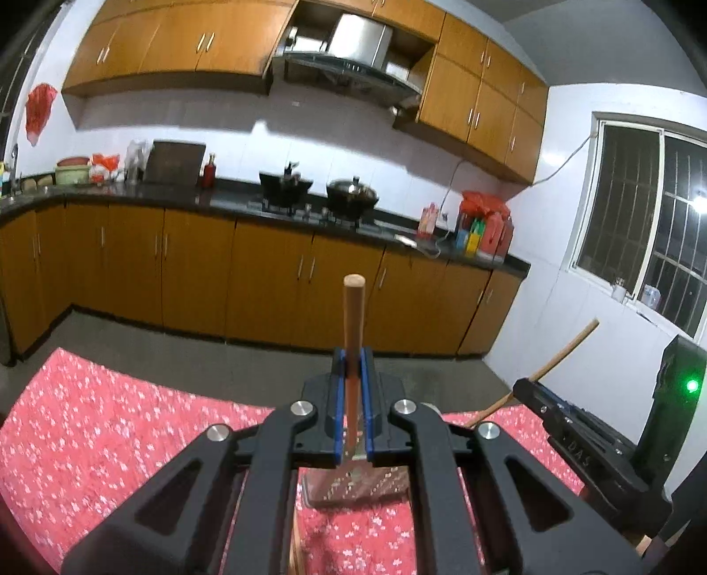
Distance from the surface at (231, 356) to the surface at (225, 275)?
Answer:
45cm.
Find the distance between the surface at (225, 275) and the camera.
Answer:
125cm.
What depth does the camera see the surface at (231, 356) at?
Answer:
134cm.
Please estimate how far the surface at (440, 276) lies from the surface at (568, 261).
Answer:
98cm.
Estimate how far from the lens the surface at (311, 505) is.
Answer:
25cm.
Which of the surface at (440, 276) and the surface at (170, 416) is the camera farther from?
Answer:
The surface at (440, 276).
